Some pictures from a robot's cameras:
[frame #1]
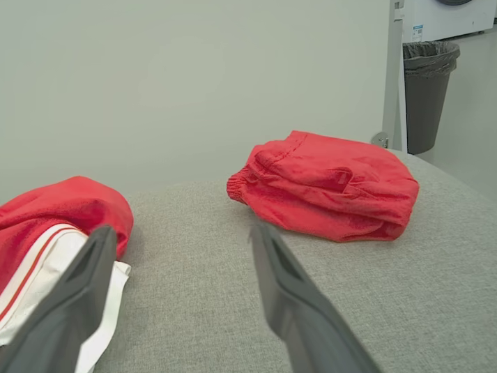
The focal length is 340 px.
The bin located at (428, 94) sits 114.3 cm from the camera.
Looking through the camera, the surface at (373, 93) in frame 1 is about 79.3 cm away.
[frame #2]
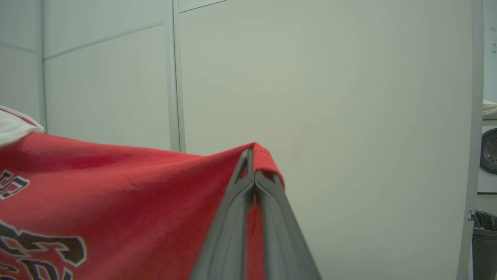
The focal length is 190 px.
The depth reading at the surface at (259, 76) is 65.4 cm.
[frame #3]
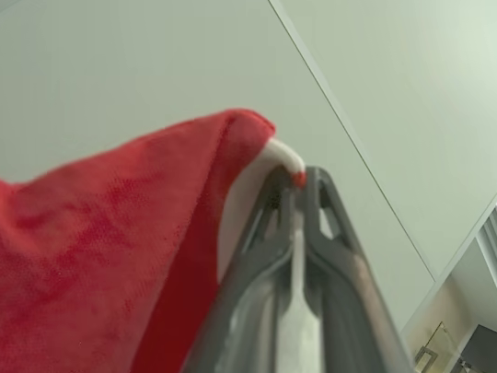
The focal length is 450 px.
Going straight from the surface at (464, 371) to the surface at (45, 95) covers 473.3 cm.
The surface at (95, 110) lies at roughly 60.7 cm from the camera.
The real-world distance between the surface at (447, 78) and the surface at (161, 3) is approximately 65.9 cm.
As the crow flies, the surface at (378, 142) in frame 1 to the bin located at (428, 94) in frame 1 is 41.7 cm.
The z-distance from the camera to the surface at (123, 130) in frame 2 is 85.4 cm.
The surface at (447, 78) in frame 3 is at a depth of 96.6 cm.
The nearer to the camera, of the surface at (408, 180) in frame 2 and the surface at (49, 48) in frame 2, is the surface at (408, 180) in frame 2.
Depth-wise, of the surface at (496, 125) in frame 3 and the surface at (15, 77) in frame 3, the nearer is the surface at (15, 77) in frame 3.
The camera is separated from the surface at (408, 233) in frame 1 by 32.3 cm.
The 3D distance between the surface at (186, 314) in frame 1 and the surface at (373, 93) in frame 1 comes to 68.1 cm.
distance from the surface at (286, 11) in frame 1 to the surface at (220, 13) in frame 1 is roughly 12.3 cm
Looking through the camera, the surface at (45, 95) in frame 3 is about 57.5 cm away.
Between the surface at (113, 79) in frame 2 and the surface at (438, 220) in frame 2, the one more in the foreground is the surface at (438, 220) in frame 2.
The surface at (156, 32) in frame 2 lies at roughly 77.0 cm from the camera.
